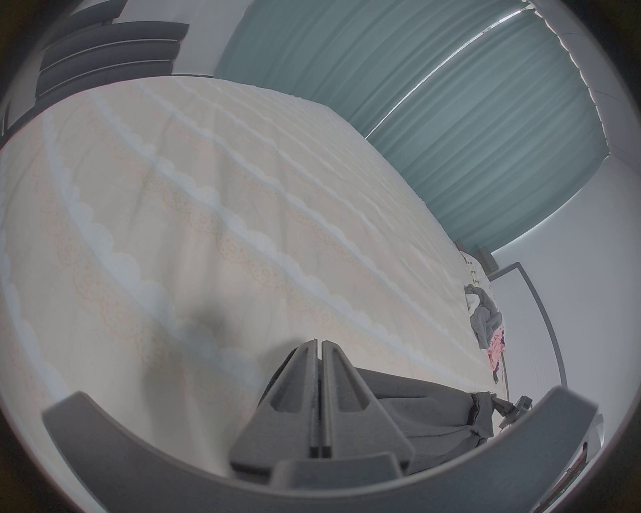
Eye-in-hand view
The camera is separated from the point at (364, 291) by 17.8 centimeters.
The picture puts the point at (188, 298) at a depth of 8.0 centimeters.
The depth of the point at (348, 194) exceeds that of the point at (318, 301) by 14.0 centimeters.
The estimated depth of the point at (226, 177) from the camera is 13.8 centimeters.
Relative to the camera, the point at (360, 208) sits at a depth of 27.6 centimeters.
Measured point to point, the point at (348, 194) and the point at (397, 255) are 13.1 centimeters apart.
The camera sees the point at (397, 255) at a depth of 27.6 centimeters.
